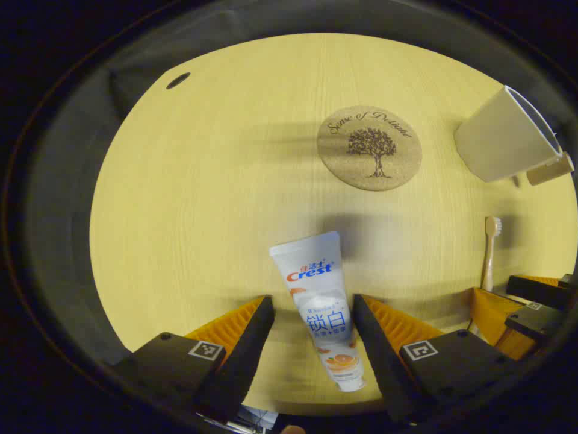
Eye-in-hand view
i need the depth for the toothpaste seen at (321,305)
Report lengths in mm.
113 millimetres

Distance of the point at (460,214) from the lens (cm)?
11.7 centimetres

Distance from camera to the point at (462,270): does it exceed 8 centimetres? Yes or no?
yes

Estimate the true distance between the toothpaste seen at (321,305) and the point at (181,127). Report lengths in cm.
22.2 centimetres

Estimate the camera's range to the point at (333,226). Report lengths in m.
0.132 metres

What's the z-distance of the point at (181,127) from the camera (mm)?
157 millimetres

